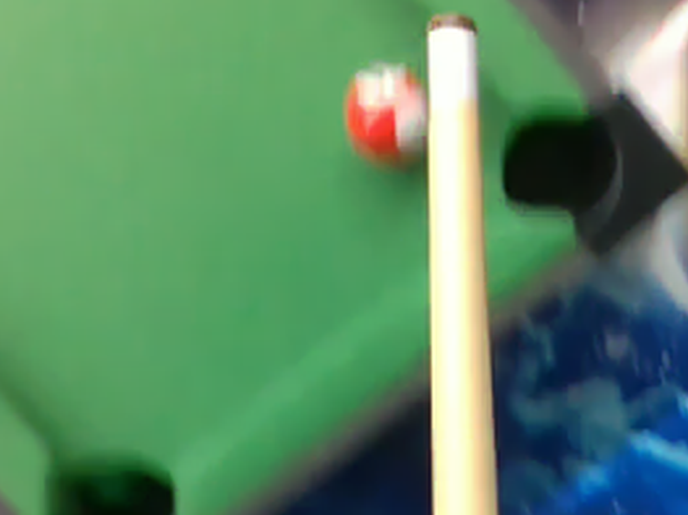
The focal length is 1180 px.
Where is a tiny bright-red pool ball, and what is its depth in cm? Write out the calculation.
Location: (388, 95)
Edges: (385, 66), (385, 163)
Size in the image = 163 - 66 = 97 px
Actual size: about 2.7 cm
Distance = focal length * actual size / size in the image = 1180 * 2.7 / 97 = 32.8 cm
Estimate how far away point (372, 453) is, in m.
0.427
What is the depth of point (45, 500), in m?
0.354
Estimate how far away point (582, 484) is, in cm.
43.4
